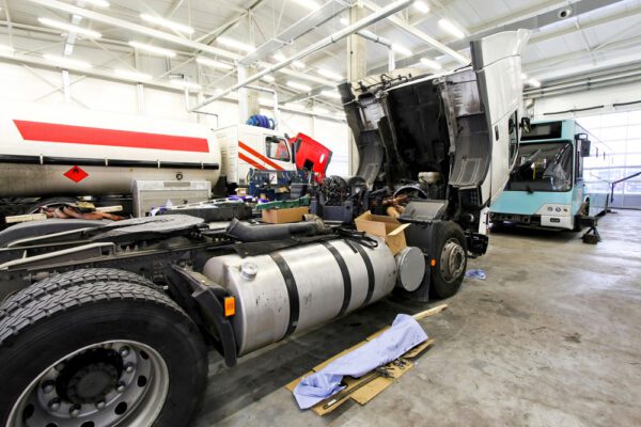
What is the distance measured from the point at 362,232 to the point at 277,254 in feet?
3.06

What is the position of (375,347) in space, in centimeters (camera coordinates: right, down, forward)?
(38, 92, 211)

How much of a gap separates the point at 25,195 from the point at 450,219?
19.8 feet

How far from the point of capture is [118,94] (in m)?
11.4

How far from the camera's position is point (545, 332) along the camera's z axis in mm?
2516

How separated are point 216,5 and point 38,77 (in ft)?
21.0

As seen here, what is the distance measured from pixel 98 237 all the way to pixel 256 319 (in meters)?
1.03

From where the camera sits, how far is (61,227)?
2121mm

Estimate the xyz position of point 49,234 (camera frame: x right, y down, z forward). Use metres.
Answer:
(-1.69, 0.13, 1.92)

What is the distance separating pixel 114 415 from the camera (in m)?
1.28

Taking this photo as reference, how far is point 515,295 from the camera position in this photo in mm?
3342

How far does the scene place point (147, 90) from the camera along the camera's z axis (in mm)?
12070

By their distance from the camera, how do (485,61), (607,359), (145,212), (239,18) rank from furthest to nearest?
(239,18) > (145,212) > (485,61) > (607,359)

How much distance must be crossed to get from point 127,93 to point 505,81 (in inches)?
503

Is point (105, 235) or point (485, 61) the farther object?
point (485, 61)

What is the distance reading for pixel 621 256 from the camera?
4922 mm

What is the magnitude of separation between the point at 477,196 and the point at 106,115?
5758 millimetres

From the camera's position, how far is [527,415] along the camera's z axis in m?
1.61

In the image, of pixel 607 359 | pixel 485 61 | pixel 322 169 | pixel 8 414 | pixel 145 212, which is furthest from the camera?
pixel 322 169

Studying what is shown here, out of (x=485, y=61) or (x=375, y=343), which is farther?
(x=485, y=61)

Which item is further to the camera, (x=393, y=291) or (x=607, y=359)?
(x=393, y=291)

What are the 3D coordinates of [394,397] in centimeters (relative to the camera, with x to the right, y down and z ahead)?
(42, 104, 174)

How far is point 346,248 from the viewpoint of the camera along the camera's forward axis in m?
2.29
